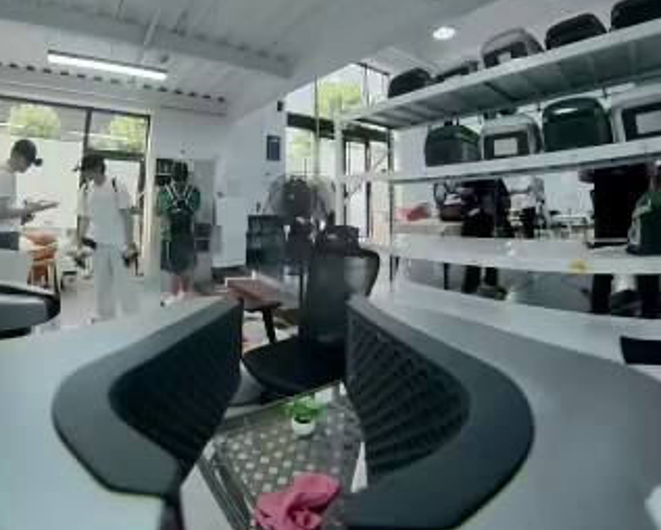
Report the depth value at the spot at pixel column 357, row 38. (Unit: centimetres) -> 225.6
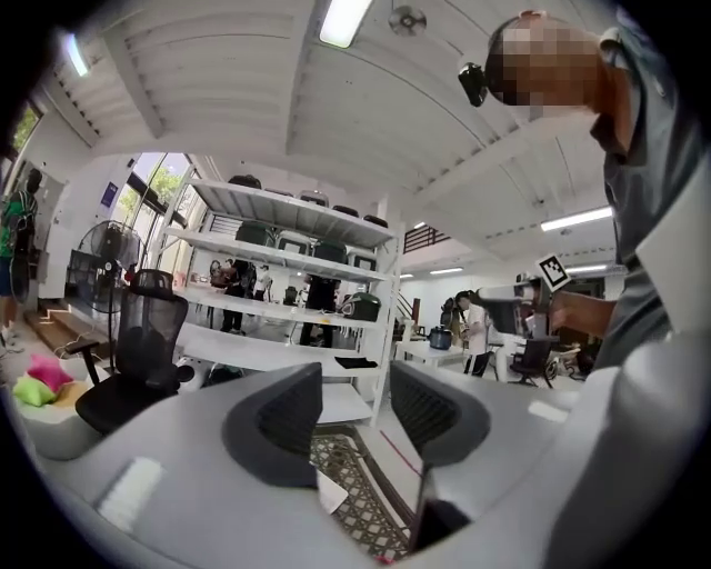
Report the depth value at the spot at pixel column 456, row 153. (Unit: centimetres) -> 142.9
